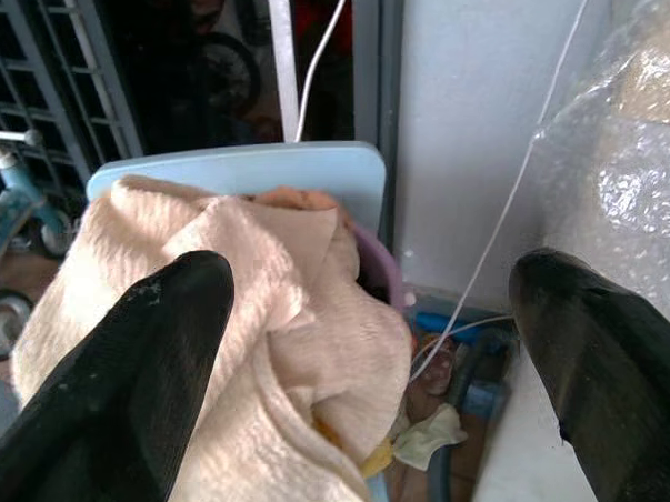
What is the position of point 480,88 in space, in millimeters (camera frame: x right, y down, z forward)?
(265, -297, 818)

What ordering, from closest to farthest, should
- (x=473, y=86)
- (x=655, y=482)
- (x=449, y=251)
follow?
(x=655, y=482) → (x=473, y=86) → (x=449, y=251)

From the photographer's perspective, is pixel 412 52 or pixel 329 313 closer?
pixel 329 313

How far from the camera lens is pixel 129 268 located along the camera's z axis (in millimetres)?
270

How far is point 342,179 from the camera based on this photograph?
56.1 cm

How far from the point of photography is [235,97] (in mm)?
1140

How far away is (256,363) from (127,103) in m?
1.04

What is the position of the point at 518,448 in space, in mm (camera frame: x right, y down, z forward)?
(209, 224, 510)

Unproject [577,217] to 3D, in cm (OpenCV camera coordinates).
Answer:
(17.9, -2.5, 33.0)

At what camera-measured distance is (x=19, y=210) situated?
1.24 metres

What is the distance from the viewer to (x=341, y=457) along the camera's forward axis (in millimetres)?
296

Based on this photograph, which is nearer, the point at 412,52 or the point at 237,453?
the point at 237,453

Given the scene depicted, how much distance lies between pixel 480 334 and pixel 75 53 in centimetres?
117.4

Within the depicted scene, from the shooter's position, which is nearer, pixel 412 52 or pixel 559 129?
pixel 559 129

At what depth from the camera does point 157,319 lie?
69 mm

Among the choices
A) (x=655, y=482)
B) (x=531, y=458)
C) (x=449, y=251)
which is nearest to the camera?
(x=655, y=482)

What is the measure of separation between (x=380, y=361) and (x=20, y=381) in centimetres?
22.9

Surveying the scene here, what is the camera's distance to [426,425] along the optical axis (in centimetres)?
91.5

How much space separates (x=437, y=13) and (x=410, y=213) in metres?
0.40

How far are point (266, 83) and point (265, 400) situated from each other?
95.9cm

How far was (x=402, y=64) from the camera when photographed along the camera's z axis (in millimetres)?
848

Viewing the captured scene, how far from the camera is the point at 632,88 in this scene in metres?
0.27

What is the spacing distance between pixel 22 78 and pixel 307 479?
135.7 cm
